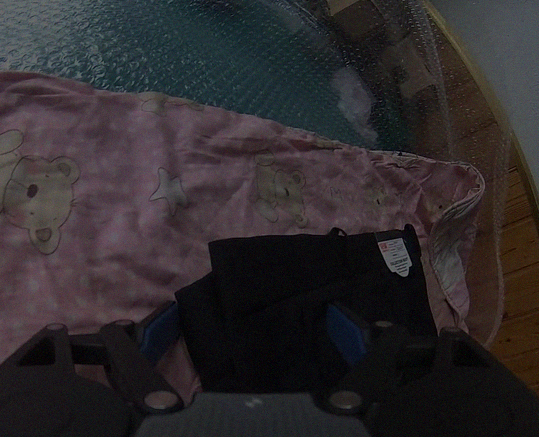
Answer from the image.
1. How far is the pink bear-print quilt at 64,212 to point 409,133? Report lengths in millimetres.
It's about 497 mm.
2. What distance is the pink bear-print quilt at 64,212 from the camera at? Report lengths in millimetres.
That's 120 mm.
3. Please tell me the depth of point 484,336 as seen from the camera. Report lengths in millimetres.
Around 442 mm.
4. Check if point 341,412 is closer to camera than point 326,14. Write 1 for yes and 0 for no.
1
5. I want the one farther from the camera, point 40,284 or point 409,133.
Point 409,133 lies farther out.
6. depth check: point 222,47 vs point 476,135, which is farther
It's point 476,135.
